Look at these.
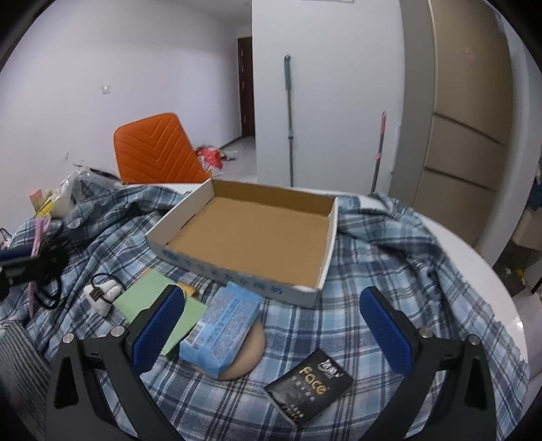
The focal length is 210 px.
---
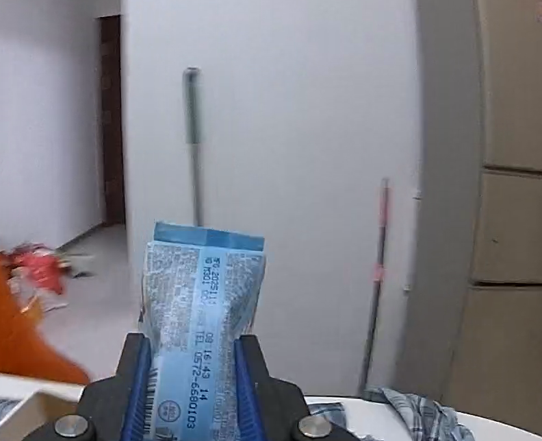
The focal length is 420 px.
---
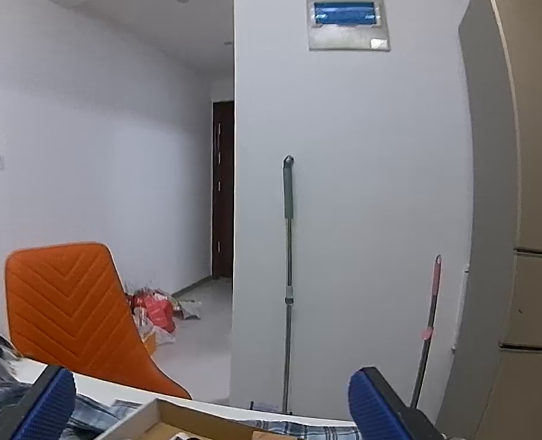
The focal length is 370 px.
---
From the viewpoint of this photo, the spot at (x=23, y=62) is 163.3 cm away.
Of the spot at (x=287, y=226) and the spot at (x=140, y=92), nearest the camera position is the spot at (x=287, y=226).
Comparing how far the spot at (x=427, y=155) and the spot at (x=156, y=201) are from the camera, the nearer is the spot at (x=427, y=155).
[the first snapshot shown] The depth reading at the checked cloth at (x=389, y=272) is 25.1 cm.
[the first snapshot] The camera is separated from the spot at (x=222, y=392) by 13.9 cm.
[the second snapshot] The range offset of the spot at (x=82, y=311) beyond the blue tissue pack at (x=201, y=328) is 209.5 cm.
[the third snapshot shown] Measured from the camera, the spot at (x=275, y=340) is 145.8 cm away.
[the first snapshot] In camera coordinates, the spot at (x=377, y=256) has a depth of 27.6 cm.
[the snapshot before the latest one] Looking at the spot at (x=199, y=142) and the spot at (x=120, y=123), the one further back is the spot at (x=120, y=123).
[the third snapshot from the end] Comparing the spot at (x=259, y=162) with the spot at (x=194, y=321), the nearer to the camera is the spot at (x=194, y=321).
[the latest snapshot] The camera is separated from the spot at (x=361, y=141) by 134.3 cm.
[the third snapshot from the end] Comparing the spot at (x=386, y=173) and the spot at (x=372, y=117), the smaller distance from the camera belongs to the spot at (x=372, y=117).
